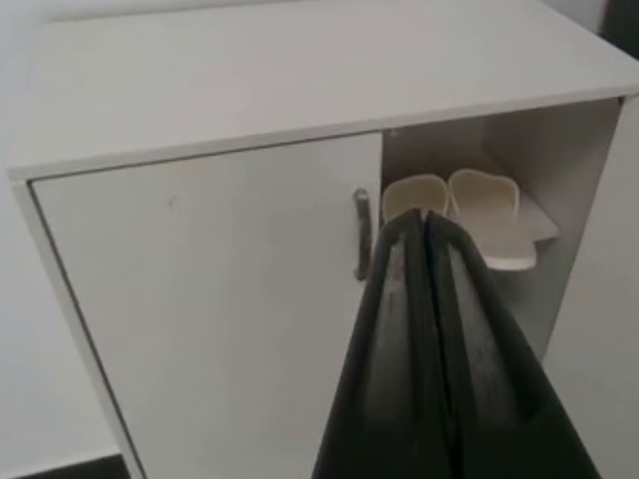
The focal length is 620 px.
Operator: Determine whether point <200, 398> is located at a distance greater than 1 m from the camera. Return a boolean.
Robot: false
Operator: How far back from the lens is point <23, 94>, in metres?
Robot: about 0.415 m
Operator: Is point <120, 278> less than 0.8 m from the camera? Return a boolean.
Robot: true
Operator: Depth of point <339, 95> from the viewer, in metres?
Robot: about 0.403 m
